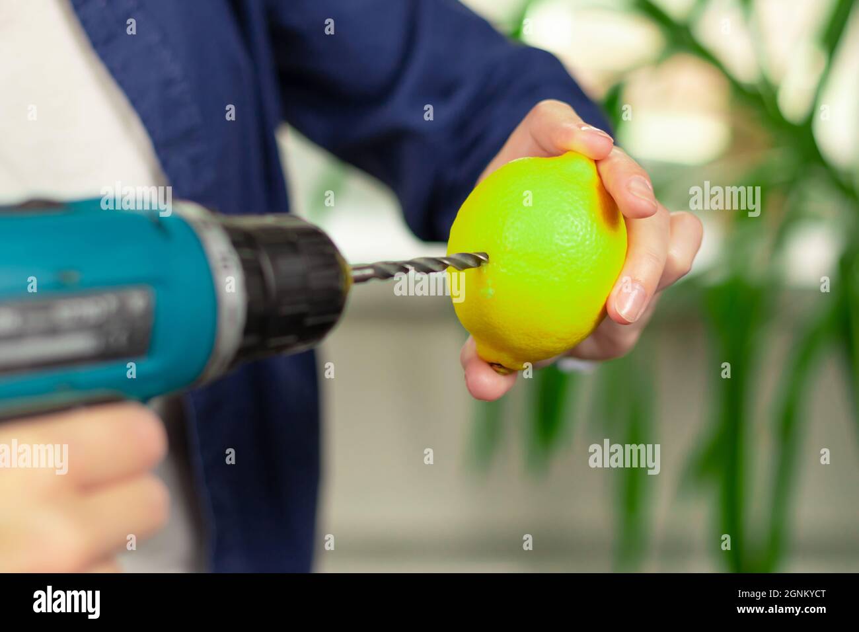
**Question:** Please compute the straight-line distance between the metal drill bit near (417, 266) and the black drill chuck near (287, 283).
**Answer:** 4.6 centimetres

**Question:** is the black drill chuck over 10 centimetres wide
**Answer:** No

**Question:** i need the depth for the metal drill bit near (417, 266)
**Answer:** 35.5 centimetres

